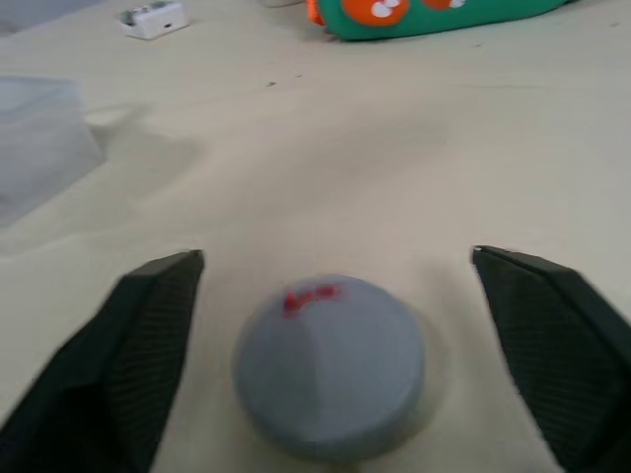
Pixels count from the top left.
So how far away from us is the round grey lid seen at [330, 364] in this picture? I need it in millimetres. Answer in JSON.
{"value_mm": 94}
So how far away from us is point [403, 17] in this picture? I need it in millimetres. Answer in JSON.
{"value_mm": 298}
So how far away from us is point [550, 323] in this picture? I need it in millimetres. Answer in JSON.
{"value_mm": 70}
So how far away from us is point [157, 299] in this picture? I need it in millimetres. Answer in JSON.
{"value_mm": 72}
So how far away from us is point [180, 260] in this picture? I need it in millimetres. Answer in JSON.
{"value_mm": 86}
